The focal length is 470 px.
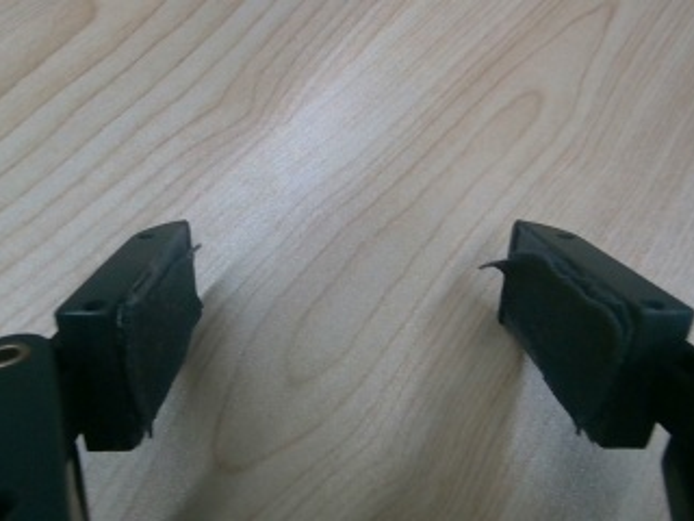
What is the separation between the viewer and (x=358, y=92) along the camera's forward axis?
0.436 ft

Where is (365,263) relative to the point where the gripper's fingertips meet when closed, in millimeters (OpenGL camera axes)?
(1, 6, 2)

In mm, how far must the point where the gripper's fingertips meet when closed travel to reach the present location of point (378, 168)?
32

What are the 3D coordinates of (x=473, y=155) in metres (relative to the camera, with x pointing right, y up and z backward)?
(0.033, 0.028, -0.127)

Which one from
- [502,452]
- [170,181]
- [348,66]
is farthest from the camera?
[348,66]

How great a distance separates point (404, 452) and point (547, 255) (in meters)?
0.047

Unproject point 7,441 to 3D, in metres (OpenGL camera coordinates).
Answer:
(-0.036, -0.019, -0.047)

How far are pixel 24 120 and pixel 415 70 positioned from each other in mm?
110

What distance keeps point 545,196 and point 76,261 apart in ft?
0.381

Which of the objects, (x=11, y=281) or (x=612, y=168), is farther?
(x=612, y=168)

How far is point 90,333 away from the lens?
0.201 ft

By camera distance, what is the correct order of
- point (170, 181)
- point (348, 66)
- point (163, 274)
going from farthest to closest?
point (348, 66) > point (170, 181) > point (163, 274)

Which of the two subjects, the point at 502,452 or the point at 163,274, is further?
the point at 502,452

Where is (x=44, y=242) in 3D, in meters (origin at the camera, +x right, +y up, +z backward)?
(-0.072, 0.004, -0.107)

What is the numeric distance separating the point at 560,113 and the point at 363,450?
4.14 inches

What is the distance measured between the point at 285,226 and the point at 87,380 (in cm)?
6.0

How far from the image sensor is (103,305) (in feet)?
0.207

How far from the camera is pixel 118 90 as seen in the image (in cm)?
12.7

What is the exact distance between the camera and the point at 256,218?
114mm

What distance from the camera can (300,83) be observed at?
13.3 centimetres

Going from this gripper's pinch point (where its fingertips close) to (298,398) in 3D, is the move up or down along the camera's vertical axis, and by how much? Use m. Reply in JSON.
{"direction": "down", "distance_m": 0.022}

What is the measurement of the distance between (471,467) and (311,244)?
0.192 ft

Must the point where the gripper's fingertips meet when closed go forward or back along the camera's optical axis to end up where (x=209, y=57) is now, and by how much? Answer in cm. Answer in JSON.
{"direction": "forward", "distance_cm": 2.2}

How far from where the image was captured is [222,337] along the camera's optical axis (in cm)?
10.1

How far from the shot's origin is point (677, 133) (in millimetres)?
135

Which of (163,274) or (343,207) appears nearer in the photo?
(163,274)

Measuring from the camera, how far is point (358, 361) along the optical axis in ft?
0.333
